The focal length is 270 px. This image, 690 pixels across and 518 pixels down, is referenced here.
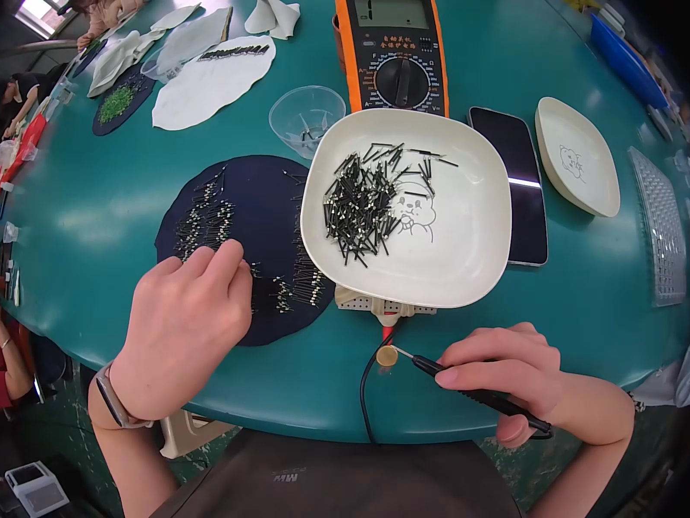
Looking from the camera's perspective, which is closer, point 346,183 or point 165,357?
point 165,357

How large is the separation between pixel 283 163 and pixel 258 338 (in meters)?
0.166

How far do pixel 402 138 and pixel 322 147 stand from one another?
70mm

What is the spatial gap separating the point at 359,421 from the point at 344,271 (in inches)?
5.52

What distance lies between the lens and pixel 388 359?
6.77 inches

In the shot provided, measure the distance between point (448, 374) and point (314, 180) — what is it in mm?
155

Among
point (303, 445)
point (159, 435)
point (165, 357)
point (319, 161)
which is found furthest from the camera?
point (159, 435)

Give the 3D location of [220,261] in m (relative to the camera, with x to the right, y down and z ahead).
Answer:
(-0.082, 0.000, 0.162)

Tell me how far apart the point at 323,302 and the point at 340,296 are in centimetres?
2.9

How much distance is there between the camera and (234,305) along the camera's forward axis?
0.151 m

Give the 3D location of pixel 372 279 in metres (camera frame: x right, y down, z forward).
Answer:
(0.019, 0.015, 0.187)

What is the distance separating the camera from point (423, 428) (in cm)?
19.9

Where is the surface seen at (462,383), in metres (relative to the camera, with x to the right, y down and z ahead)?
(0.065, 0.065, 0.122)

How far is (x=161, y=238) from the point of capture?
0.239 metres

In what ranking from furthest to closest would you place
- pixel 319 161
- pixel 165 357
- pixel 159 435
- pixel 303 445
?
pixel 159 435, pixel 303 445, pixel 319 161, pixel 165 357

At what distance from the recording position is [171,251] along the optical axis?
236 millimetres

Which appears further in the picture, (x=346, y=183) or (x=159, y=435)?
(x=159, y=435)

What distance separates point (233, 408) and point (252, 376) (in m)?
0.043

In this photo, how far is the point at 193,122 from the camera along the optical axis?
26.0 centimetres

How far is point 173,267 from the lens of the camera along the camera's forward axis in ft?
0.483

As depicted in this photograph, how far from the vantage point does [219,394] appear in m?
0.213

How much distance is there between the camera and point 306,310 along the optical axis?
22.1 centimetres

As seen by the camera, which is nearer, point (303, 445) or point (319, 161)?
point (319, 161)
